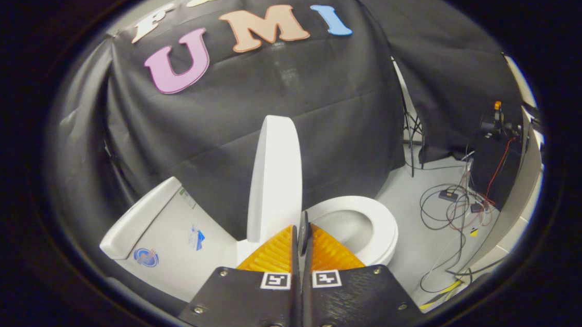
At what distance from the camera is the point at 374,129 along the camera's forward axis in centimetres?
78.6

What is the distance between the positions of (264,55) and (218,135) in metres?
0.443

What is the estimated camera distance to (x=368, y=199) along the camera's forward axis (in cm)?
43.0

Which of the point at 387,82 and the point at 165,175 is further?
the point at 387,82

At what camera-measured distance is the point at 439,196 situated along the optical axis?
2.348 ft

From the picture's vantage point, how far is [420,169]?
101.5cm

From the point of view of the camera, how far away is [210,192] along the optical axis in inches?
28.50

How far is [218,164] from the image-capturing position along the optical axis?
2.275 ft

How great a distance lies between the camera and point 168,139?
604 mm

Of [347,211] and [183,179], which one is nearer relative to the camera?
[347,211]

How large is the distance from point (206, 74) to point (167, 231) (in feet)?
2.203

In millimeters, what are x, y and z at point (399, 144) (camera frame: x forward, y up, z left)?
(944, 141, -709)

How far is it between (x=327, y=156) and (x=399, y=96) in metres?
0.657

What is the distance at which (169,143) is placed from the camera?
2.006ft

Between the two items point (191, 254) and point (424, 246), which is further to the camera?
point (424, 246)

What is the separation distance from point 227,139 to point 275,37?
575mm

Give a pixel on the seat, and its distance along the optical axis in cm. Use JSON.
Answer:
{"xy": [379, 223], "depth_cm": 35.2}

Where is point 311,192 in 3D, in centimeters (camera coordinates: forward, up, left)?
(81.2, -16.5, -9.7)
